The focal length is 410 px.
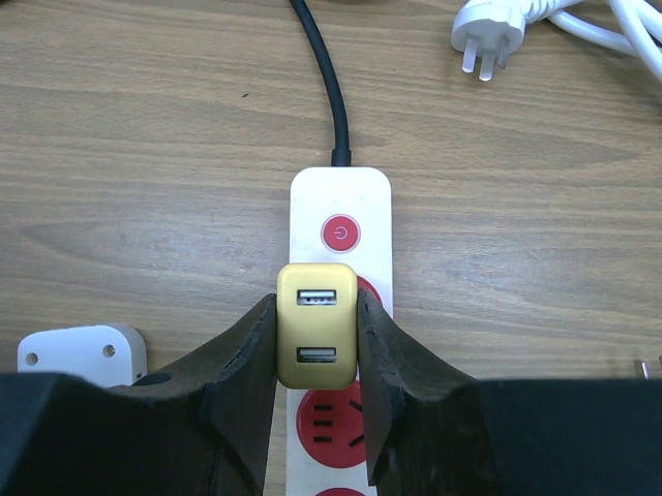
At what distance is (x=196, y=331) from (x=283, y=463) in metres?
0.078

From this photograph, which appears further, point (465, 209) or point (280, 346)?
point (465, 209)

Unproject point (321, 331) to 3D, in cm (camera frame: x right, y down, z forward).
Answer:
(-0.4, 2.5, 12.8)

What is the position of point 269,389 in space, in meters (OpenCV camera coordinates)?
(-0.018, 0.039, 0.115)

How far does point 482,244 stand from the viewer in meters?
0.209

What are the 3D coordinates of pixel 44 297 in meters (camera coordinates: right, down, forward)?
(-0.149, 0.024, 0.209)

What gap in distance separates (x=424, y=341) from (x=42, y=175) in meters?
0.218

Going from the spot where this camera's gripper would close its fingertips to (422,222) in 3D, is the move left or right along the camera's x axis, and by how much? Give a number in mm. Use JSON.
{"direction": "right", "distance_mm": 51}

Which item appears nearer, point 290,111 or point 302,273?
point 302,273

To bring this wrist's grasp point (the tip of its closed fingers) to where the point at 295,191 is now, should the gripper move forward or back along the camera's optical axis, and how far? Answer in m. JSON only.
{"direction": "forward", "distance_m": 0.035}

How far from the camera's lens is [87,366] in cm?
18.9

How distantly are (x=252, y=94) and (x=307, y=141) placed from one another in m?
0.040

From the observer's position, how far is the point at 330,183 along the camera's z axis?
184 millimetres

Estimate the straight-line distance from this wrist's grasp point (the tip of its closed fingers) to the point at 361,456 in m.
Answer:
0.072

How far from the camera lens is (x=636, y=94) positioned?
217mm

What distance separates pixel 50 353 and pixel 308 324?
142 mm

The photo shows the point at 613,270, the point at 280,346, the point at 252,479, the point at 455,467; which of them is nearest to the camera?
the point at 455,467

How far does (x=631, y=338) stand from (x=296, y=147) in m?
0.197

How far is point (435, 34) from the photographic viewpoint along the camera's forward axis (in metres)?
0.222

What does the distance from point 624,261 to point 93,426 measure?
0.794 feet

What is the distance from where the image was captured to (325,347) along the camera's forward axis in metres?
0.127

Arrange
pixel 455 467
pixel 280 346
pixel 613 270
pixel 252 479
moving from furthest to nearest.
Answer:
1. pixel 613 270
2. pixel 280 346
3. pixel 252 479
4. pixel 455 467

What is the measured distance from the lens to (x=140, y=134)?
0.217 metres

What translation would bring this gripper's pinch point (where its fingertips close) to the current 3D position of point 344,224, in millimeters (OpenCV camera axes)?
(11, -31, 32)

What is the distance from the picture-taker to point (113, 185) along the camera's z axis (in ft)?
0.704

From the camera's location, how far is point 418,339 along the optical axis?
8.06 inches

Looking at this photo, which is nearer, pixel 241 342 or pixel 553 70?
pixel 241 342
